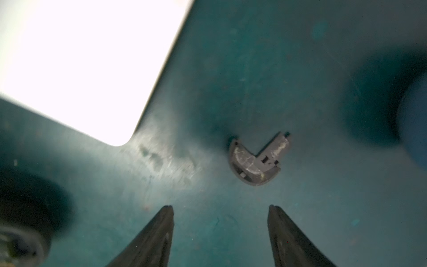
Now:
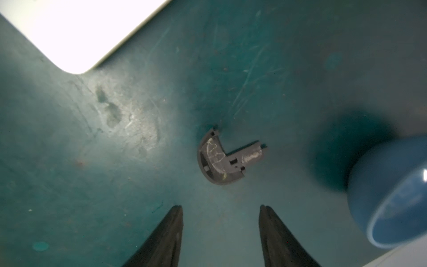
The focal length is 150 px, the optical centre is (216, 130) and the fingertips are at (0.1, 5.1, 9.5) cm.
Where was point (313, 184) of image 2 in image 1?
[358, 149]
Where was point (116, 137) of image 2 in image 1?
[164, 178]
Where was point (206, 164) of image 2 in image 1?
[241, 171]
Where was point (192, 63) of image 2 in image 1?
[198, 95]
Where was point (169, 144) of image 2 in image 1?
[204, 167]
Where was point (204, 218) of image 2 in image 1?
[260, 221]
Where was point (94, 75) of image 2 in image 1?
[135, 138]
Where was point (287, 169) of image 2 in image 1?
[321, 146]
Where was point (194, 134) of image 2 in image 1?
[221, 150]
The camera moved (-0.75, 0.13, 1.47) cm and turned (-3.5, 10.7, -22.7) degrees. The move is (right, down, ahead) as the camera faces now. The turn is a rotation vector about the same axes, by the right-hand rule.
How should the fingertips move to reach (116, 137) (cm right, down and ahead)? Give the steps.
Same point in image 1: (164, 178)
Lens distortion: small
Corrected for the turn = (164, 178) rotated by (3.5, -10.7, 22.7) degrees = (117, 141)
Disparity in y = 141 - 137 = 4 px, too small to triangulate
Depth by eye: about 11.2 cm
Right of the camera = (x - centre x) * depth / focal length = (116 - 216) * 11.2 / 150 = -7.5 cm
Down from the camera = (y - centre y) * depth / focal length = (137 - 130) * 11.2 / 150 = 0.5 cm
From the fingertips = (right, down, depth) - fingertips = (-7.5, 0.5, 11.2) - (0.1, 5.1, 9.5) = (-7.6, -4.6, 1.7) cm
Between the fingers? no
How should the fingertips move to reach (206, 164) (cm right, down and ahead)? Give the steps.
Same point in image 1: (241, 171)
Lens distortion: small
Corrected for the turn = (241, 171) rotated by (3.5, -10.7, 22.7) degrees = (198, 162)
Disparity in x = 198 - 206 = -8 px, too small to triangulate
Depth by eye: about 13.0 cm
Right of the camera: about -0.8 cm
Down from the camera: about 2.7 cm
From the fingertips = (right, down, depth) - fingertips = (-0.8, 2.7, 13.0) - (0.1, 5.1, 9.5) = (-0.9, -2.4, 3.5) cm
Between the fingers? no
